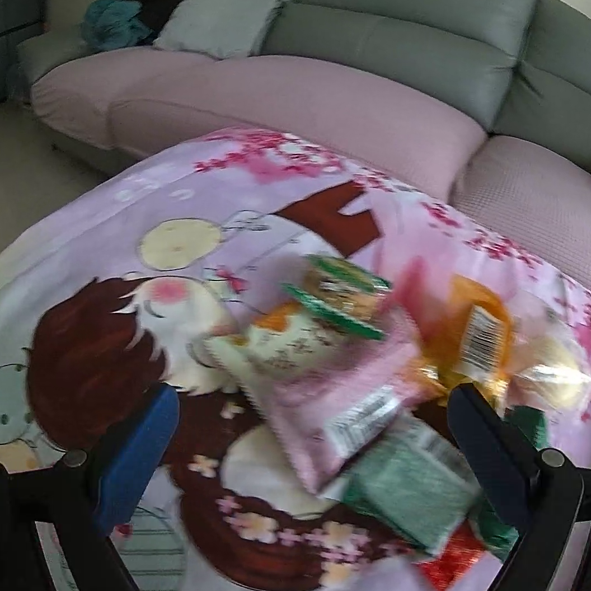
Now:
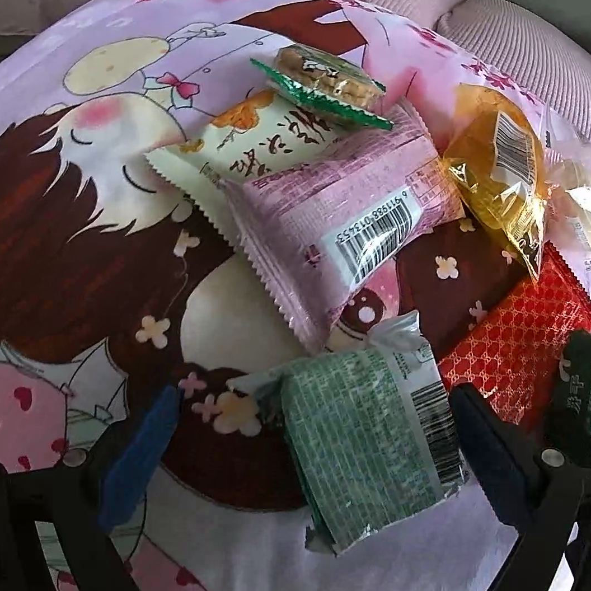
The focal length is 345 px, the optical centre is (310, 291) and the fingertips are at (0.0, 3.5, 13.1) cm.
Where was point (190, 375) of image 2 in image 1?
[226, 497]
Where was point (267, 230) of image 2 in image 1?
[289, 415]
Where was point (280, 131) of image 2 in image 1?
[304, 335]
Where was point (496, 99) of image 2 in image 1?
[476, 293]
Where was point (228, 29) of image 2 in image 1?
[270, 222]
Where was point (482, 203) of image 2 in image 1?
[447, 391]
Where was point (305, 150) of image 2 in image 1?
[321, 352]
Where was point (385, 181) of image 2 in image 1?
[371, 384]
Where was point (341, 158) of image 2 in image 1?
[341, 368]
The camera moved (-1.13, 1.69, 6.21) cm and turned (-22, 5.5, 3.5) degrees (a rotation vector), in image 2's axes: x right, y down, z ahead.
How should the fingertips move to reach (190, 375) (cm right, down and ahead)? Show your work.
Match in image 1: (226, 497)
Lens distortion: too large to triangulate
Estimated depth ≈ 11.4 cm
Right of the camera ≈ -4.2 cm
Down from the camera ≈ 3.0 cm
Offset = (right, down, depth) − fingertips = (-4.2, 3.0, 11.4) − (0.0, 3.5, 13.1) = (-4.2, -0.5, -1.7) cm
Would closing now pinch that exact spot? maybe
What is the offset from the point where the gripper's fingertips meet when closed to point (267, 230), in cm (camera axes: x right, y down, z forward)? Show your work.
Match in image 1: (289, 415)
Lens distortion: too large to triangulate
Estimated depth ≈ 11.1 cm
Right of the camera = (x − centre x) × depth ÷ focal length = (267 − 310) × 11.1 ÷ 345 = -1.4 cm
Down from the camera = (y − centre y) × depth ÷ focal length = (230 − 291) × 11.1 ÷ 345 = -2.0 cm
Offset = (right, down, depth) − fingertips = (-1.4, -2.0, 11.1) − (0.0, 3.5, 13.1) = (-1.4, -5.5, -2.0) cm
Would closing now pinch that exact spot? no
